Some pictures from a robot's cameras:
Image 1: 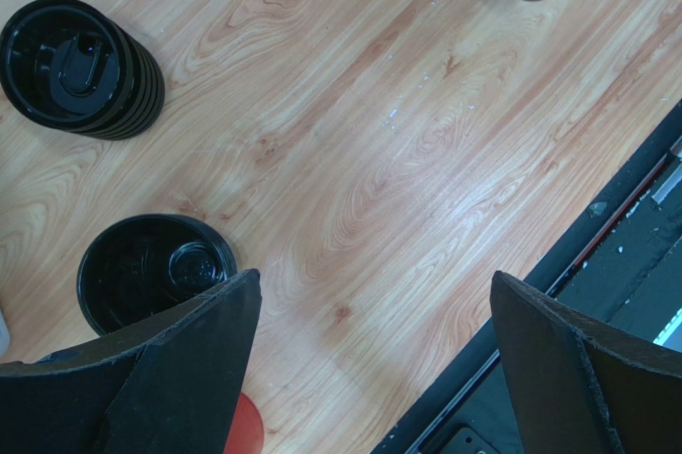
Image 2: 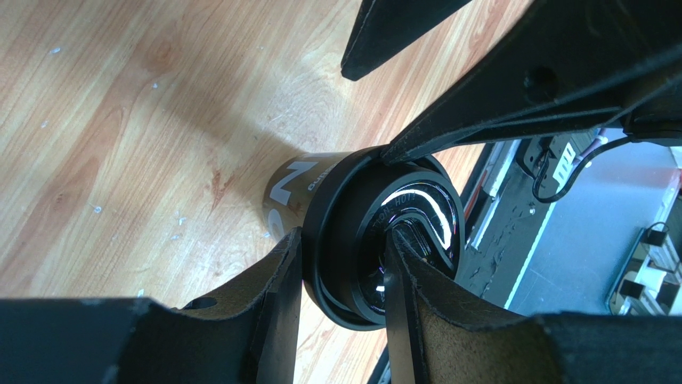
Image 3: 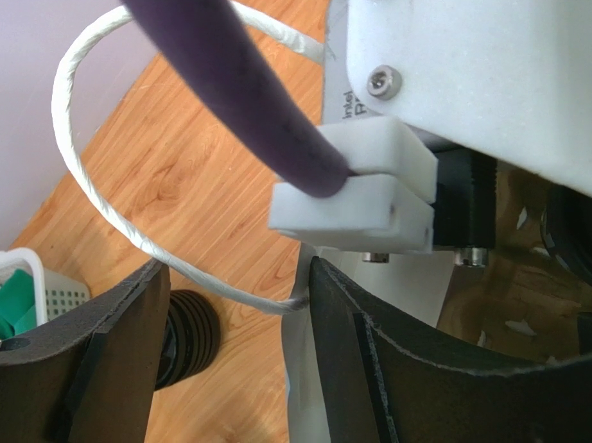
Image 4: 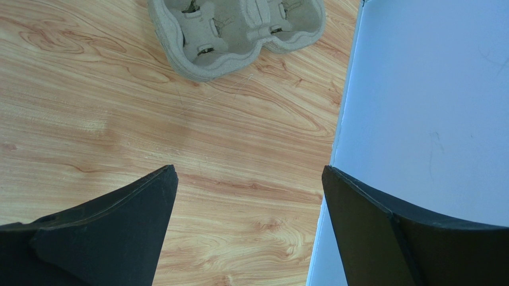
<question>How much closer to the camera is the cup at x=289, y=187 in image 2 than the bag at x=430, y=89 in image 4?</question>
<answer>216 mm</answer>
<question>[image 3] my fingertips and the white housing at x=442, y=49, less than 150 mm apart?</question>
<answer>Yes</answer>
